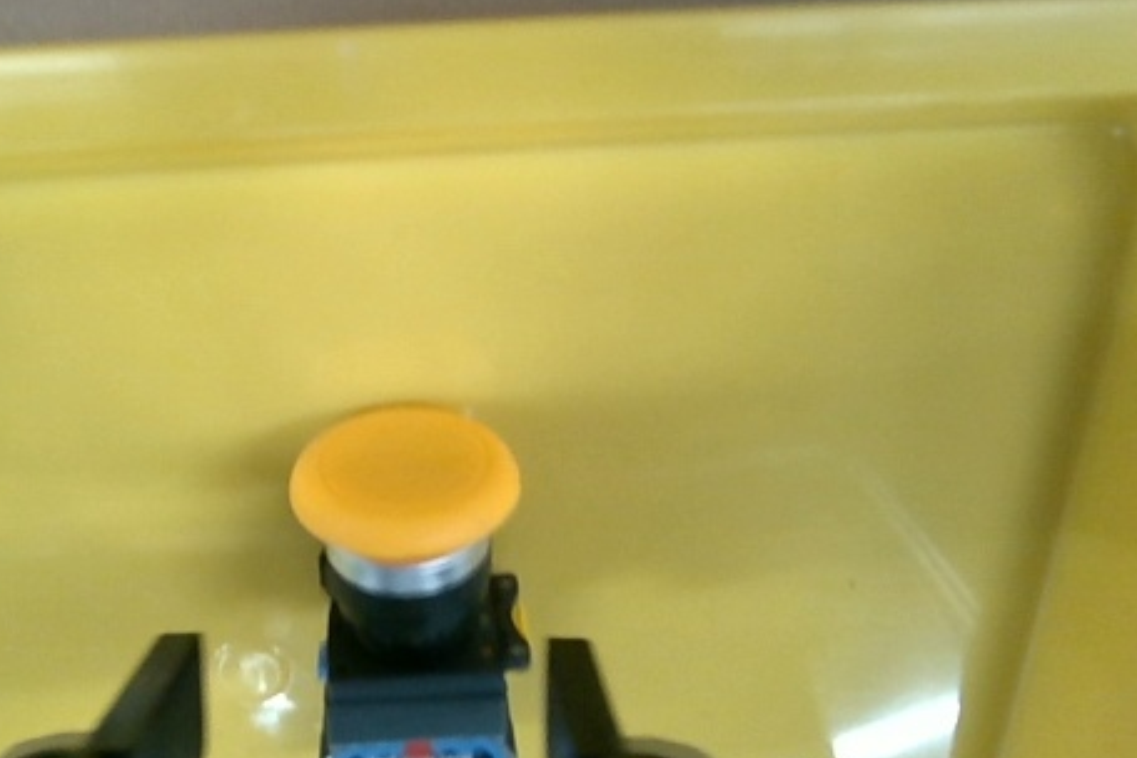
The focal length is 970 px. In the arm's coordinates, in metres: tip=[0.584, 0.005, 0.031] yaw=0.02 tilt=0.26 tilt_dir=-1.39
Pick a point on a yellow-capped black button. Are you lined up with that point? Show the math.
Yellow-capped black button: at (410, 597)
Where the gripper would land: (381, 671)
Error right in the picture: about 0.005 m
Error up in the picture: about 0.017 m
Picture right, in the arm's axes = (cos(yaw), sin(yaw)) = (cos(0.02), sin(0.02)) = (1.000, 0.020)
Picture up, in the arm's axes = (-sin(yaw), cos(yaw)) = (-0.020, 1.000)
Move = error right * picture right + error up * picture up = 0.005 * (1.000, 0.020) + 0.017 * (-0.020, 1.000) = (0.005, 0.017) m
Goal = tip + move = (0.584, 0.005) + (0.005, 0.017) = (0.589, 0.022) m
Length of the move = sqrt(0.005^2 + 0.017^2) = 0.018 m
Lined up (within 0.02 m)? 0.018 < 0.02, so yes
